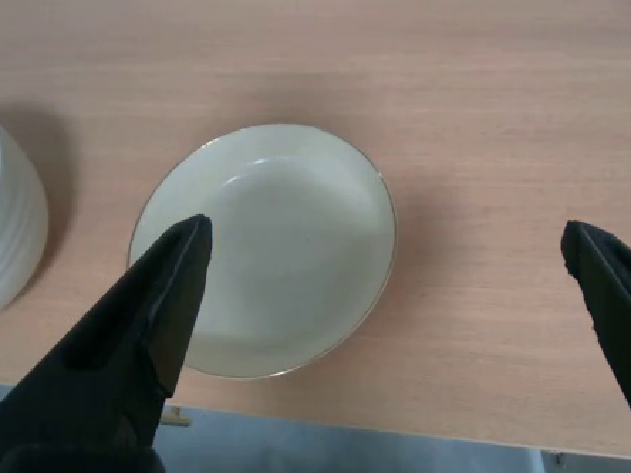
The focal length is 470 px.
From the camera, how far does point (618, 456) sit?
0.560 ft

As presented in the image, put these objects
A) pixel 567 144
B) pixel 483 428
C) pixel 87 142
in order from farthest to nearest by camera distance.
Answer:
pixel 87 142 > pixel 567 144 > pixel 483 428

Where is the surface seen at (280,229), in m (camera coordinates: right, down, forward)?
(-0.018, -0.004, 0.255)

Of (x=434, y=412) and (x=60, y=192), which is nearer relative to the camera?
(x=434, y=412)

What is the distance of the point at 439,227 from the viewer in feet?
0.771

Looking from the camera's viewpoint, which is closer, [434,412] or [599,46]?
[434,412]

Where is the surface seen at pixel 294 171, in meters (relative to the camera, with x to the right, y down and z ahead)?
(-0.011, -0.038, 0.273)

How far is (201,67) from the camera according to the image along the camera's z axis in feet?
1.115

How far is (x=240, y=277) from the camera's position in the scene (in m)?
0.245

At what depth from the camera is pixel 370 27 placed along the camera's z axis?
32.5cm

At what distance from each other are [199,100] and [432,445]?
257 millimetres

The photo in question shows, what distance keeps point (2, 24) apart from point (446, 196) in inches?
16.42

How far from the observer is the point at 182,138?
30.6 cm

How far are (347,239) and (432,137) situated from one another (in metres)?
0.082

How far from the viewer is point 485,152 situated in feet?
0.826

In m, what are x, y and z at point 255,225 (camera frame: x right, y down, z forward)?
(-0.032, -0.006, 0.260)

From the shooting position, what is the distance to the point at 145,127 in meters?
0.319

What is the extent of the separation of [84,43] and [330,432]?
35.5cm

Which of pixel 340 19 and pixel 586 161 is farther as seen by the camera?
pixel 340 19

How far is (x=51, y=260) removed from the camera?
0.279m

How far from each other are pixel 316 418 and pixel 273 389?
24 millimetres

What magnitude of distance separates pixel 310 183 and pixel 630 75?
199 mm

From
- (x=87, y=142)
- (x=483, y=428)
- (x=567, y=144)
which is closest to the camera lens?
(x=483, y=428)
